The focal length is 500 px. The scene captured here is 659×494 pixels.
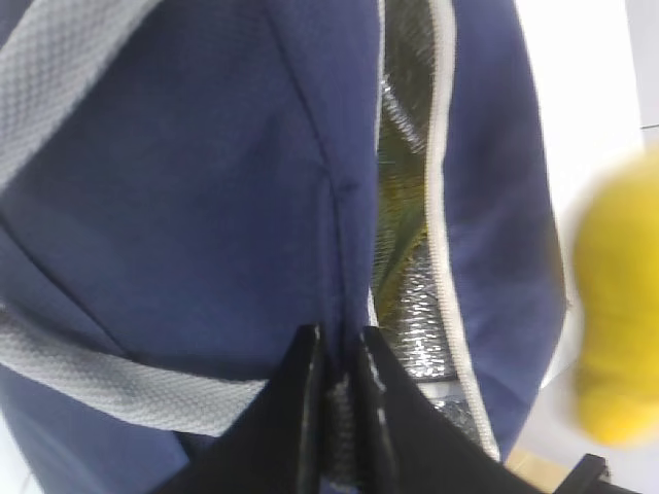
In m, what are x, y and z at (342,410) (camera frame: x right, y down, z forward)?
(0.003, 0.036, 0.103)

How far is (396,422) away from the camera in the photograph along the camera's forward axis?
0.08m

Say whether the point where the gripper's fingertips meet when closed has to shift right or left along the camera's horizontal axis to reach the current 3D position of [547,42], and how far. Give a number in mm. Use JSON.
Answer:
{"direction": "right", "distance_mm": 222}

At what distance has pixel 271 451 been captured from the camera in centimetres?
7.0

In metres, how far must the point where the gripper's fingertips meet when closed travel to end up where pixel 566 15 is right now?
0.56

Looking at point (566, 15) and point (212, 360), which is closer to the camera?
point (212, 360)

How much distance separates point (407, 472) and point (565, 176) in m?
0.56

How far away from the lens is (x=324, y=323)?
11.8 cm

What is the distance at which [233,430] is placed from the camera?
7.6 cm

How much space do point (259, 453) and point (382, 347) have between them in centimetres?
4.0

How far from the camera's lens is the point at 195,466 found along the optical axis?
0.218 ft

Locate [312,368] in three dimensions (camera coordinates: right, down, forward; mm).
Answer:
(-3, 26, 95)

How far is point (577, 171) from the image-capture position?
56.8 centimetres

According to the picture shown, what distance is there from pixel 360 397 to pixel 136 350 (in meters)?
0.07

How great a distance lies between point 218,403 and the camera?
134 millimetres

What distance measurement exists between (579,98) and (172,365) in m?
0.56

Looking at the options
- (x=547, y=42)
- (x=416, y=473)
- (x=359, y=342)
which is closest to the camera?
(x=416, y=473)

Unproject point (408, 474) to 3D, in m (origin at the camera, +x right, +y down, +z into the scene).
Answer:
(0.010, 0.031, 0.064)

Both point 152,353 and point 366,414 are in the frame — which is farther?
point 152,353

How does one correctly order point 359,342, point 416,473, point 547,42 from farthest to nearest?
1. point 547,42
2. point 359,342
3. point 416,473

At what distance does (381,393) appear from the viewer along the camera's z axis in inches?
3.40

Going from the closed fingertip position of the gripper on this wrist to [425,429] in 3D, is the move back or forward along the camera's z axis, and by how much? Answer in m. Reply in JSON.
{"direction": "back", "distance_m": 0.045}

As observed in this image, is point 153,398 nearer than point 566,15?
Yes

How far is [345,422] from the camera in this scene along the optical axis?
103 mm

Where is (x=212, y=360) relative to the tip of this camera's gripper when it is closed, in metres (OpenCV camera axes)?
(-0.034, 0.003, 0.016)

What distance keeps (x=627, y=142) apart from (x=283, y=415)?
26.87 inches
